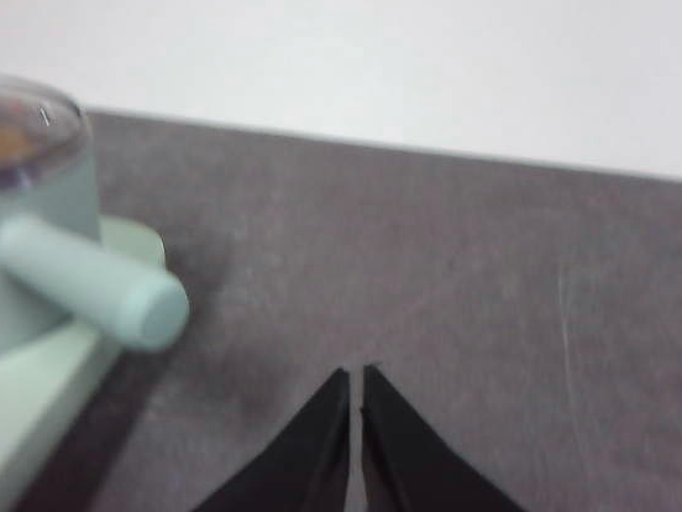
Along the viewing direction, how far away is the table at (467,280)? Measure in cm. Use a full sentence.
The estimated depth of the table at (467,280) from the camera is 45.5 cm.
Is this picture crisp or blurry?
Rather blurry.
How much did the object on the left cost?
The photo can't tell me that.
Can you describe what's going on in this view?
A mostly empty, dark greyish-brown surface fills the view, with a plain white area behind it. At the left edge is part of a pale mint-green object with a thick rounded handle-like piece and a clear-looking top. Dark gripper fingers point in from the bottom.
